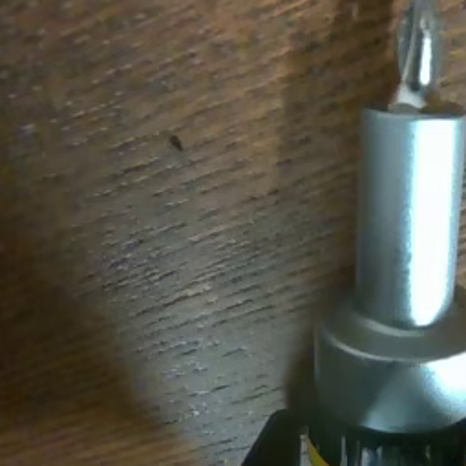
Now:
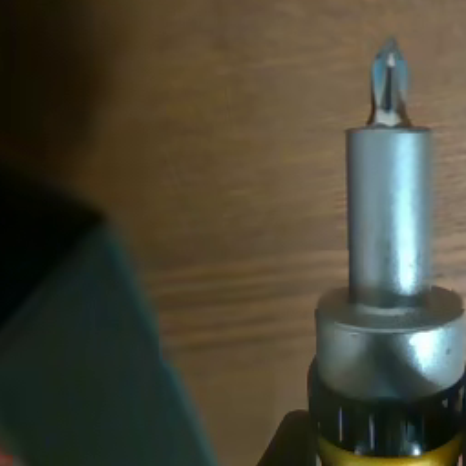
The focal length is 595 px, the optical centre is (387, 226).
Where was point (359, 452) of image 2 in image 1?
on the gripper
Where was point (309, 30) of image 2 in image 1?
[117, 138]
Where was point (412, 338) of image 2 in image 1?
moved
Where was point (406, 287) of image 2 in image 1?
moved
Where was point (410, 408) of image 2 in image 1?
on the gripper
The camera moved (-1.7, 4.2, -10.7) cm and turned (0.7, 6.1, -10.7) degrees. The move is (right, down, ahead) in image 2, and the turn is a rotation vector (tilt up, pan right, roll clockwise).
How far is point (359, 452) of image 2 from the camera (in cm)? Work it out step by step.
Match in image 1: it moves with the camera, so can't triangulate
Depth by eye ≈ 7.0 cm
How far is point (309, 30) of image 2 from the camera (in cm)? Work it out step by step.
Match in image 1: (117, 138)
Lens distortion: small
With the camera's turn undone = (117, 138) rotated by (-0.7, -6.1, 10.7) degrees = (60, 84)
Parallax in x = 60 − 309 = -249 px
Pixels from centre = 60 − 387 = -327 px
Depth = (focal length × move right − pixels from centre × move ahead) / parallax = (595 × (-1.7) − (-327) × (-10.7)) / (-249) = (-1011.5 − 3498.9) / (-249) = -4510.4 / (-249) = 18.1 cm
